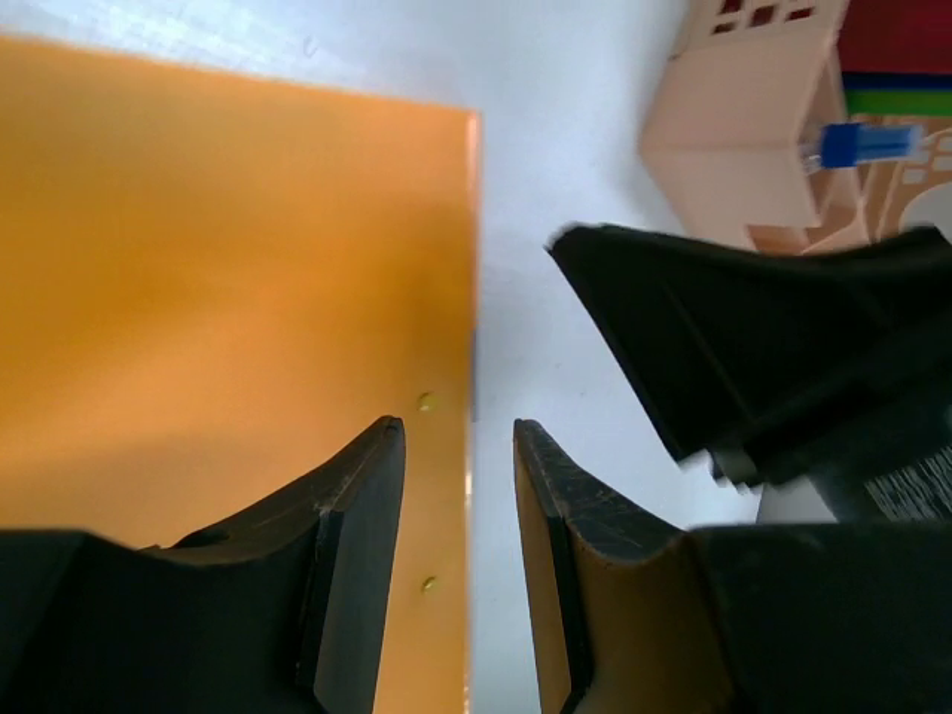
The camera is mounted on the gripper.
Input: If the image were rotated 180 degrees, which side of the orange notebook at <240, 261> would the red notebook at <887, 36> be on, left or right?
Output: Left.
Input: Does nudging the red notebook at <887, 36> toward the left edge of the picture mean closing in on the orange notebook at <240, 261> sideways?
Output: Yes.
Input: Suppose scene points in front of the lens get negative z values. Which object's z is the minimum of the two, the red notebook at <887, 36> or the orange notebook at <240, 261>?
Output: The red notebook.
